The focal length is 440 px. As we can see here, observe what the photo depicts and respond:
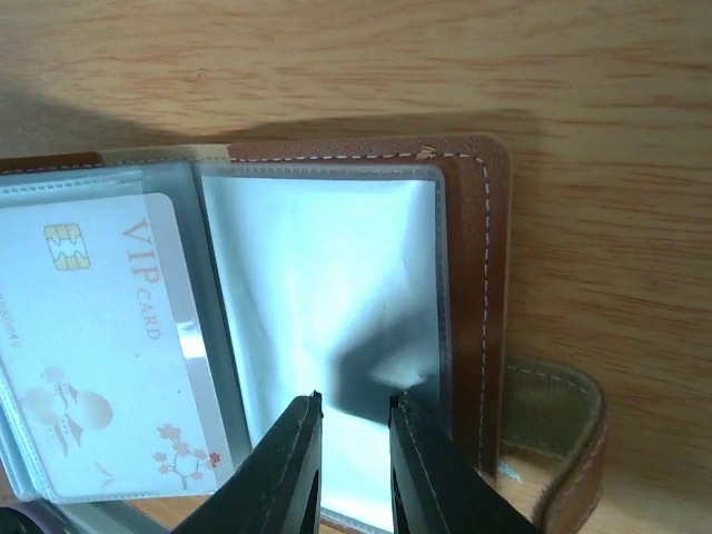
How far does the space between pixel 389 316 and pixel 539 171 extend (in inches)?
1.52

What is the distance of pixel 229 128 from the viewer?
0.327ft

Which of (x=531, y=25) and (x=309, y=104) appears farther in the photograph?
(x=309, y=104)

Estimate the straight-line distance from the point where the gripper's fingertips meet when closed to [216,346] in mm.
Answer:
41

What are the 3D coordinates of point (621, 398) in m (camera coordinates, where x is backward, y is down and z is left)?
(-0.078, 0.024, -0.048)

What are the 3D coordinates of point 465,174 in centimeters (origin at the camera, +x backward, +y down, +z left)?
(-7.6, -1.6, -2.0)

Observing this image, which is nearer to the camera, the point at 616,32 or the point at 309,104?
the point at 616,32

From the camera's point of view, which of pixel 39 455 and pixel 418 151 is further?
pixel 39 455

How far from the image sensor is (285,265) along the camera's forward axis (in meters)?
0.097

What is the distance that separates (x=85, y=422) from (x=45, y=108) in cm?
9.3

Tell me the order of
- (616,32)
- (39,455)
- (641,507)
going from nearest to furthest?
(616,32)
(641,507)
(39,455)

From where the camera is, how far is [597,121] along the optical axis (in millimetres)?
66

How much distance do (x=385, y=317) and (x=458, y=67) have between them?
0.048 m

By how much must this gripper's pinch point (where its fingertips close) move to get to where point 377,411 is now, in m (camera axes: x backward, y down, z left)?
(-0.003, -0.001, -0.005)

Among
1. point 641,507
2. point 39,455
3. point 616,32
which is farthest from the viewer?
point 39,455

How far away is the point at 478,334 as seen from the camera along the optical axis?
0.274 feet

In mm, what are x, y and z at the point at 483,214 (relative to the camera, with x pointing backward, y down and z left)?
(-76, -9, -23)

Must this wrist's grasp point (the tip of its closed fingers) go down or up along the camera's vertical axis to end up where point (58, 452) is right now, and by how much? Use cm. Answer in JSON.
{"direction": "down", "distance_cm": 2.2}

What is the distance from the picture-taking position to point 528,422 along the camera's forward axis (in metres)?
0.088

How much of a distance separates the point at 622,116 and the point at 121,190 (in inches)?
3.99

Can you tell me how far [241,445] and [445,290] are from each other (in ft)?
0.258

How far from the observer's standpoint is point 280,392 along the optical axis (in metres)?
0.112

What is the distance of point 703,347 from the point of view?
0.228ft

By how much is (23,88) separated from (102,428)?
104 mm

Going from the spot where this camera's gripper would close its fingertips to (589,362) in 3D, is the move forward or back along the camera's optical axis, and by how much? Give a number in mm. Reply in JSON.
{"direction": "back", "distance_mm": 17}

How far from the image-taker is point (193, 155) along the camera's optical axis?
0.339 feet

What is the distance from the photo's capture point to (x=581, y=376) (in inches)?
3.15
